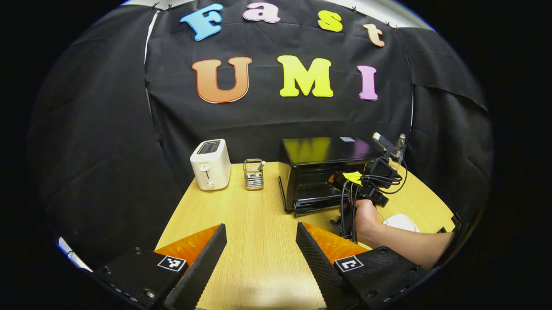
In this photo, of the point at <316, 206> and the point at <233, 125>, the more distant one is the point at <233, 125>.
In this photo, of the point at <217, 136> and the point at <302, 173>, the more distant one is the point at <217, 136>.
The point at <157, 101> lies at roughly 60.2 centimetres from the camera.
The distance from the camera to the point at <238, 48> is 62.7 centimetres.
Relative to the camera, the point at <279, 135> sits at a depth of 84.2 centimetres.
